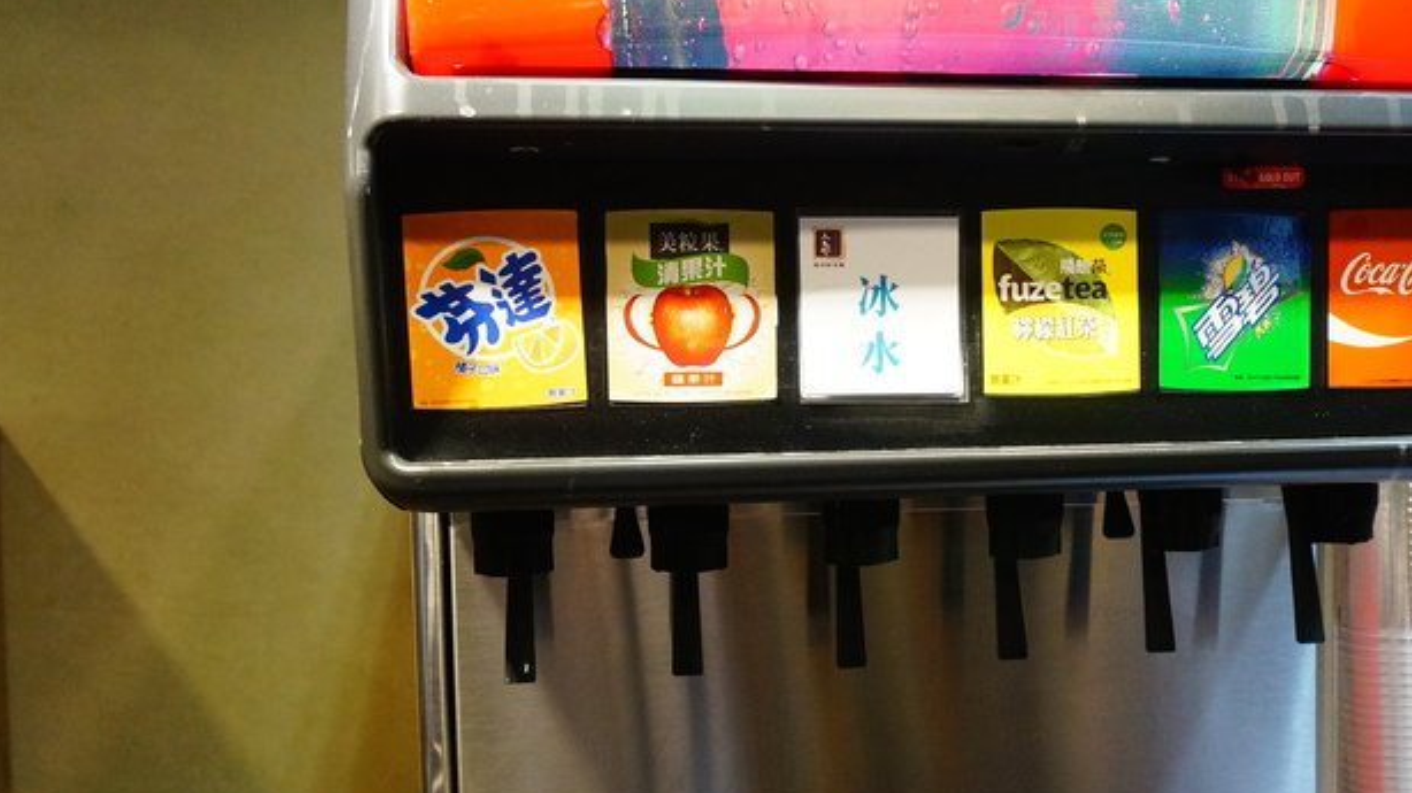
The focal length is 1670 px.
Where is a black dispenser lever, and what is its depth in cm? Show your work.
Location: (1008, 555)
Edges: (1003, 660), (1026, 495)
Apparent size = √((1026 − 1003)² + (660 − 495)²) = 167 px
Actual size ≈ 7.6 cm
Depth = focal length × actual size ÷ apparent size = 1670 × 7.6 ÷ 167 = 76.0 cm
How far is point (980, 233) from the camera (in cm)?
69.1
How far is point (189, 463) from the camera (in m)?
1.171
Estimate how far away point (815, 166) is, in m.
0.678
